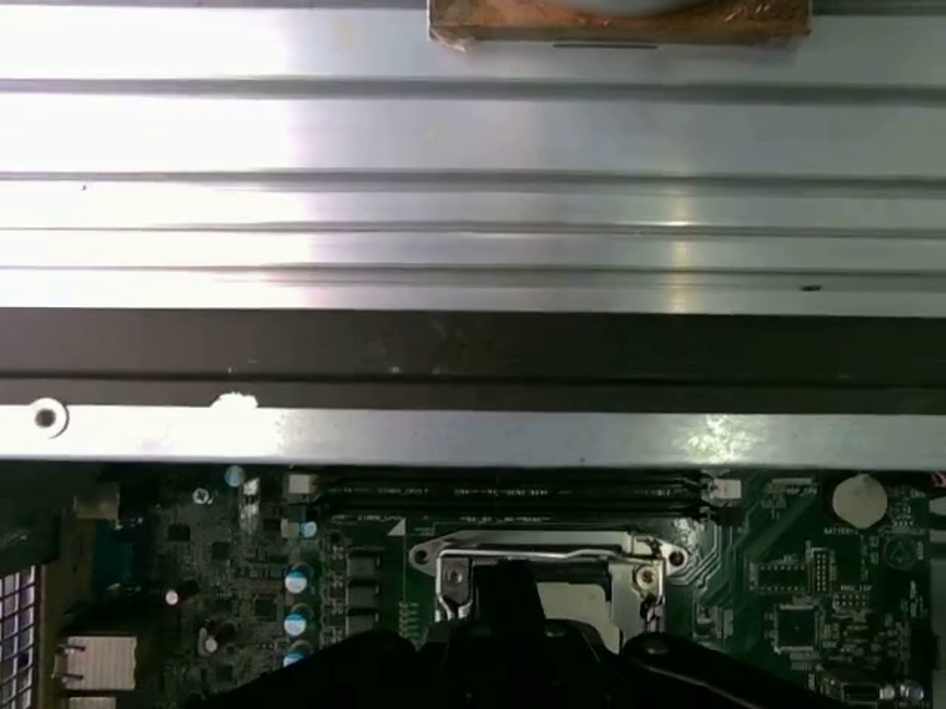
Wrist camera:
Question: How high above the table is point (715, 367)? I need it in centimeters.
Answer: 18.3 centimetres

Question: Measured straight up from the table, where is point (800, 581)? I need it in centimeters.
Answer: 4.0 centimetres

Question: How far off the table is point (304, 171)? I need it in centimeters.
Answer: 0.0 centimetres

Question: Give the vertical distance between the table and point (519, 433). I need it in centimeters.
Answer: 18.2 centimetres

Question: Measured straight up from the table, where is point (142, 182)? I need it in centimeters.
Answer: 0.0 centimetres

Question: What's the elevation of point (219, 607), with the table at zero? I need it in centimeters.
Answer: 3.9 centimetres

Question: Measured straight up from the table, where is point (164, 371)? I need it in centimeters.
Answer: 18.2 centimetres

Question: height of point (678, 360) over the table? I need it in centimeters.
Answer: 18.3 centimetres

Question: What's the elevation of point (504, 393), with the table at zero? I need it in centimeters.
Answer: 18.2 centimetres

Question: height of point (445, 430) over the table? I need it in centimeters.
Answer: 18.2 centimetres

